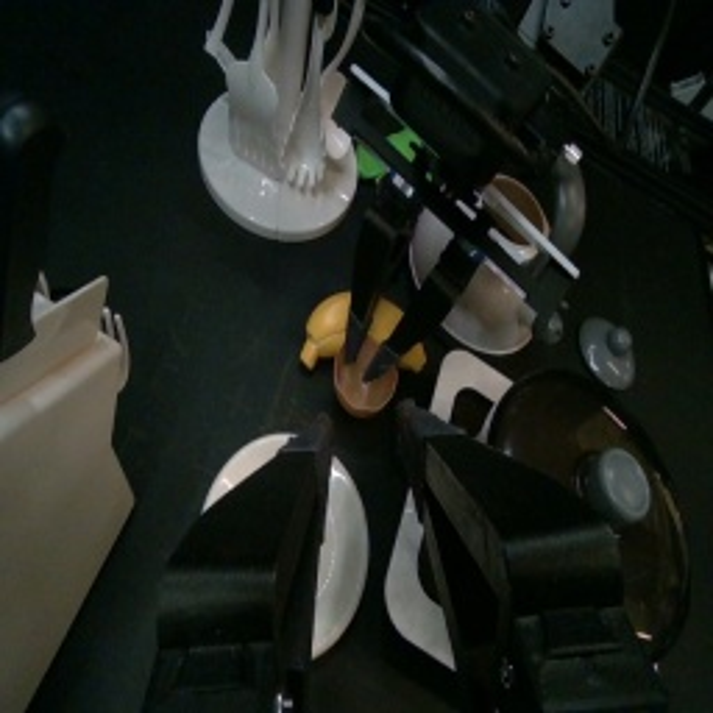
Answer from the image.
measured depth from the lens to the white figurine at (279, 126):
303 millimetres
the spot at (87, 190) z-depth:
306 millimetres
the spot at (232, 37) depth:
409 millimetres
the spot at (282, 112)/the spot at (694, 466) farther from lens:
the spot at (694, 466)
